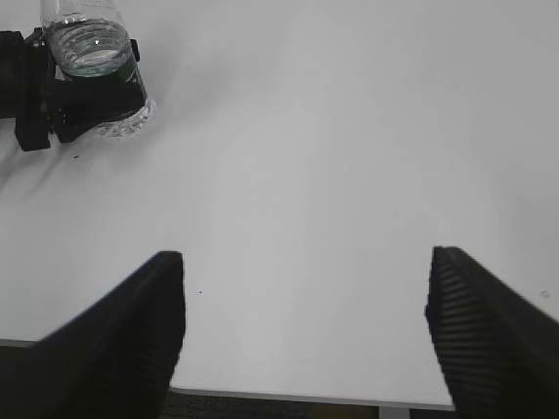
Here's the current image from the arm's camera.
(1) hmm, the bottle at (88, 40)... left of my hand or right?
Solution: Left.
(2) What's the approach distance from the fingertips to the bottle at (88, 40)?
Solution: 283 mm.
